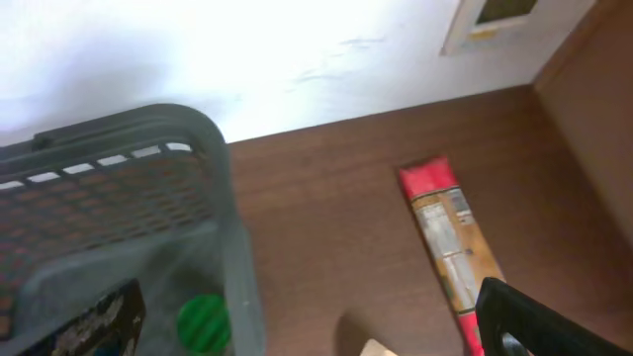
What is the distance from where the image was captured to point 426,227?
50.6cm

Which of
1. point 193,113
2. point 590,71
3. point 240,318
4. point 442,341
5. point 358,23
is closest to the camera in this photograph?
point 240,318

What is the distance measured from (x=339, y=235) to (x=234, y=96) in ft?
0.919

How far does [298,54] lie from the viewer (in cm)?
45.1

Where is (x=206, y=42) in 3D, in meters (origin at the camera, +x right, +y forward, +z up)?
(-0.135, 0.400, 0.169)

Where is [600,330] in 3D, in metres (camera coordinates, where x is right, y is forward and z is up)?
(0.409, 0.454, -0.219)

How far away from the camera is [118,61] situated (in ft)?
1.311

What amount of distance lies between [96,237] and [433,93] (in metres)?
0.620

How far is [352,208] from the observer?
1.809 ft

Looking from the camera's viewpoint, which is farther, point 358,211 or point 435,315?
point 358,211

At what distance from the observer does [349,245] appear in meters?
0.524

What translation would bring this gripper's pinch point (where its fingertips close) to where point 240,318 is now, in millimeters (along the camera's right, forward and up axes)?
(-52, 132, -66)

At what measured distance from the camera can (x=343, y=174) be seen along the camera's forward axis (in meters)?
0.578

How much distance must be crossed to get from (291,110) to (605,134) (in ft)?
1.673

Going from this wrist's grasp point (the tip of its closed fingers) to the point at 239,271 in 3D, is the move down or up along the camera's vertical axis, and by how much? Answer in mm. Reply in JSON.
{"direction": "down", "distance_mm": 36}

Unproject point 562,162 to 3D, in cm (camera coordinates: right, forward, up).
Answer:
(44.2, 56.5, 2.6)

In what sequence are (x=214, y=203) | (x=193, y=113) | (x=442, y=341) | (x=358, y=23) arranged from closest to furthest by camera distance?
(x=214, y=203), (x=193, y=113), (x=358, y=23), (x=442, y=341)

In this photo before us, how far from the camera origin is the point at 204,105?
505 millimetres

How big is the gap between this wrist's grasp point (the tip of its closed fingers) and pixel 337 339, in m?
0.426

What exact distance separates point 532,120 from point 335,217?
1.385 ft

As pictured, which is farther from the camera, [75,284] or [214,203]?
[75,284]

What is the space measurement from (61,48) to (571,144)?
0.789 m

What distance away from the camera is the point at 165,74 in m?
0.434

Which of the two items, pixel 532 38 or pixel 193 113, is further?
pixel 532 38

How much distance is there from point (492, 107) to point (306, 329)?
0.531 meters

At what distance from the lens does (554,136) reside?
58.8 centimetres

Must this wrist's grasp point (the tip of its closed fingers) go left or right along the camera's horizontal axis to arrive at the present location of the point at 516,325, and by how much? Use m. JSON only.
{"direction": "right", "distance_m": 0.046}
